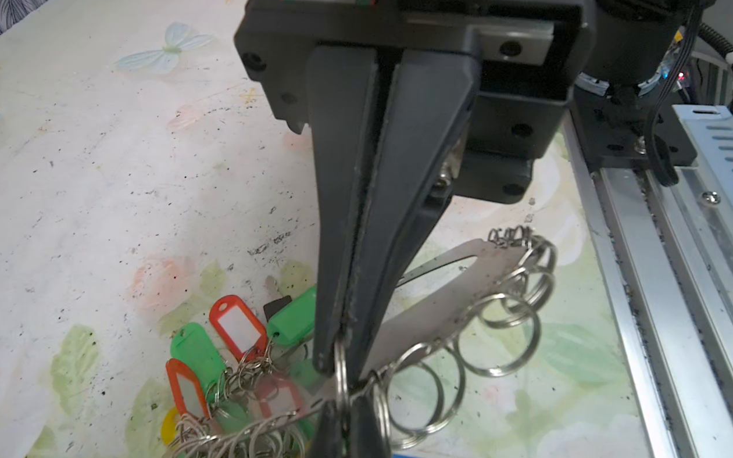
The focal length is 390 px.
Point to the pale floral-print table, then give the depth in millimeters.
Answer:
[45,227], 299 millimeters

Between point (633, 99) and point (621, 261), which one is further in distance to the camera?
point (633, 99)

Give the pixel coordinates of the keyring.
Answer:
(431, 311)

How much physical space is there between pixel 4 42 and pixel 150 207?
438 mm

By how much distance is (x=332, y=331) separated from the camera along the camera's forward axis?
0.095 metres

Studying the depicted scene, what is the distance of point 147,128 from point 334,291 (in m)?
0.352

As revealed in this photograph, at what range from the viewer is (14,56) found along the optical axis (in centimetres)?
47.1

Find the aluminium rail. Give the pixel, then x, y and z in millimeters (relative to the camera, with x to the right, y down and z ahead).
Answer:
[649,348], at (155, 60, 228)

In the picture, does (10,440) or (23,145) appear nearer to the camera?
(10,440)

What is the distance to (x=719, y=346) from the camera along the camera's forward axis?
222 mm

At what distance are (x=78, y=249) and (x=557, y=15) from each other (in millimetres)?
329

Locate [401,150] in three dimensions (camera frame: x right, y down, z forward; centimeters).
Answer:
(0.8, -1.9, 9.7)

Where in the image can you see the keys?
(199, 357)

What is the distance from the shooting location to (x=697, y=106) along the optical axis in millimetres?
325

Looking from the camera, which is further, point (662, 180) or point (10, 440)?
point (662, 180)

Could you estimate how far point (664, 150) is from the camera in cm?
28.1

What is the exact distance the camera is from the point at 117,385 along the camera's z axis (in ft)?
0.739

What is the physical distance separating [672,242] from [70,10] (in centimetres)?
76.0

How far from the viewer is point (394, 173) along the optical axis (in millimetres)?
97

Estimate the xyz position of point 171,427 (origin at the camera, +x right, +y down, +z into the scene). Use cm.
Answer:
(-10.4, 9.8, 21.1)

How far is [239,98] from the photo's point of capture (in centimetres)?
37.9
